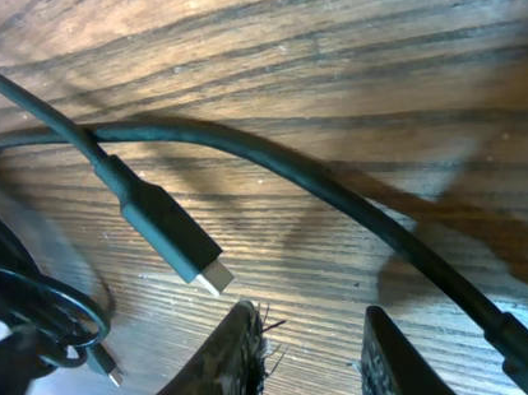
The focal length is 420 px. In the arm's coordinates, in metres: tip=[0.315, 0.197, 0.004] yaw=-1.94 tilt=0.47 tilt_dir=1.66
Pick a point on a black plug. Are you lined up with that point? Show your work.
Black plug: pixel (172, 232)
Spot straight below the gripper: (338, 286)
Offset right in the image ≈ -0.032 m
Offset up in the image ≈ 0.021 m
Image right, in the arm's axes = (cos(yaw), sin(yaw)) = (cos(-1.94), sin(-1.94)) = (-0.361, -0.933)
Image up, in the arm's axes = (-sin(yaw), cos(yaw)) = (0.933, -0.361)
Move = offset right * image right + offset up * image up = -0.032 * (-0.361, -0.933) + 0.021 * (0.933, -0.361) = (0.031, 0.022) m
Goal = tip + move = (0.315, 0.197) + (0.031, 0.022) = (0.346, 0.219) m
Distance to move = sqrt(0.031^2 + 0.022^2) = 0.038 m
Lined up (within 0.02 m)? 0.038 >= 0.02, so no
